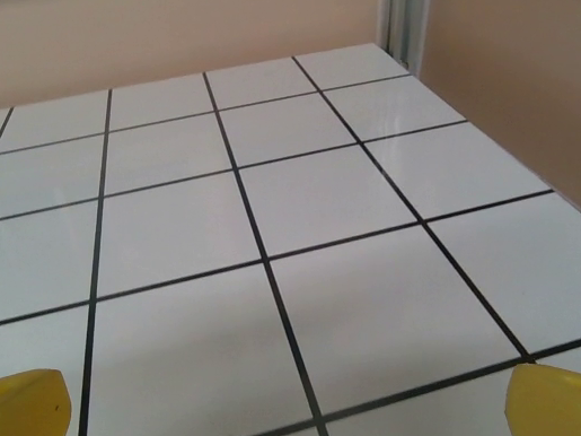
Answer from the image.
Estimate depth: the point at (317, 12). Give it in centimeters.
49.8
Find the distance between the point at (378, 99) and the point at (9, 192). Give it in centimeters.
31.4
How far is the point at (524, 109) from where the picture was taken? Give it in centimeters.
38.3
